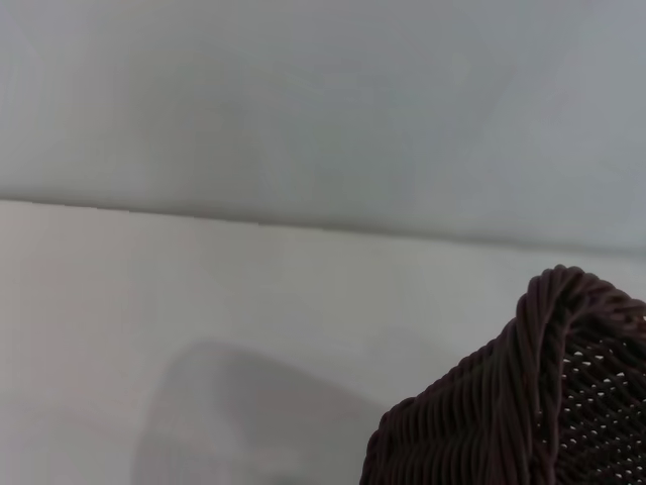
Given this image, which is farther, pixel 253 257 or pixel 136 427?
pixel 253 257

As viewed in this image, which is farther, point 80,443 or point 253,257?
point 253,257

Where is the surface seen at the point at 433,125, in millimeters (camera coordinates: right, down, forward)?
(88, -90, 464)

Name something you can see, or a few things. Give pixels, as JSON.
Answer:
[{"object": "basket", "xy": [525, 405]}]

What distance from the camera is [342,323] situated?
0.462 metres

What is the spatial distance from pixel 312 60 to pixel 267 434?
233mm

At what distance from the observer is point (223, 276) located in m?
0.424

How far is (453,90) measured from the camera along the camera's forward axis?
1.437ft

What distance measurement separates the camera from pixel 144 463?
1.045 feet

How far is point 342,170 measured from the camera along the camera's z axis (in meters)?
0.484

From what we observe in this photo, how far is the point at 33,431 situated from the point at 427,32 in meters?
0.319

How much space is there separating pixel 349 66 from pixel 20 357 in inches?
10.18

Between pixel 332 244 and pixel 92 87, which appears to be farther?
pixel 332 244

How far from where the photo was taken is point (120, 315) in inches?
14.27

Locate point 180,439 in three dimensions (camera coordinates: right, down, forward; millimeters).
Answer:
(-74, 105, 336)

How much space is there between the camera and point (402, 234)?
0.583 meters

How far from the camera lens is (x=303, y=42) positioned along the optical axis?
379 mm

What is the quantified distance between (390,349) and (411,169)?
0.146 meters
